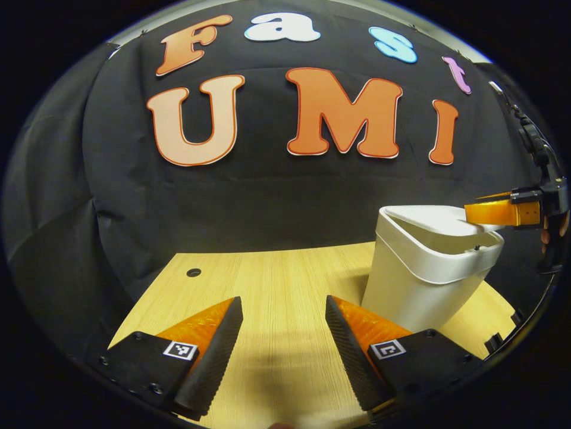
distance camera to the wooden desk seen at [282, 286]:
552 mm
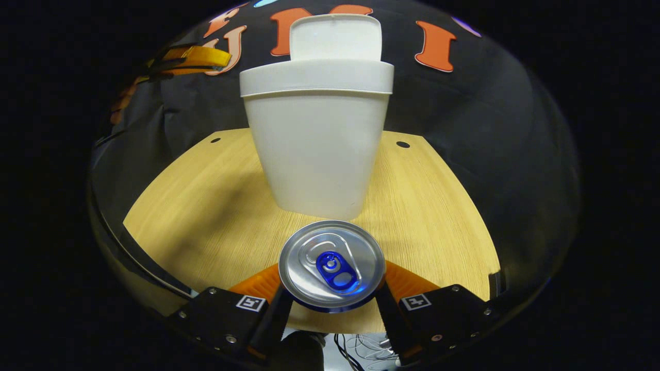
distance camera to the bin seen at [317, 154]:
197 mm
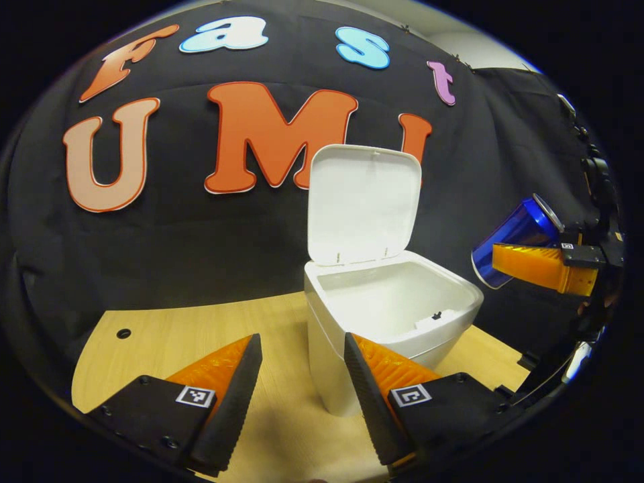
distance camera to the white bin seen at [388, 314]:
392 mm
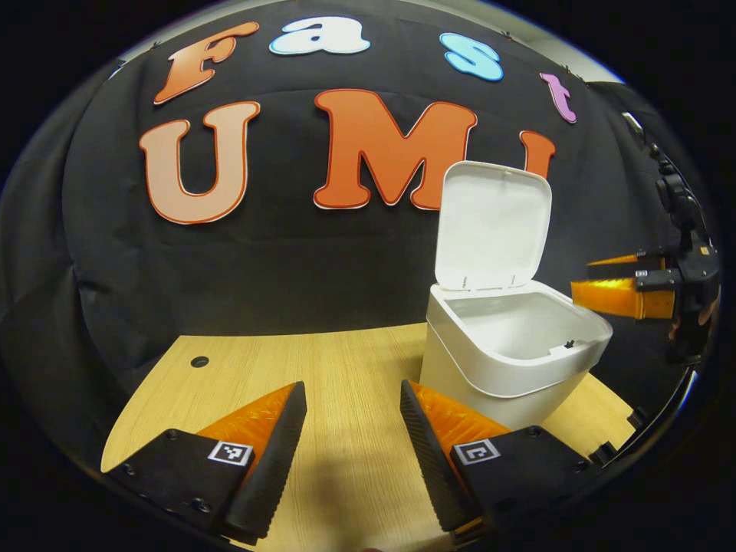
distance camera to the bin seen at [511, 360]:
165 mm
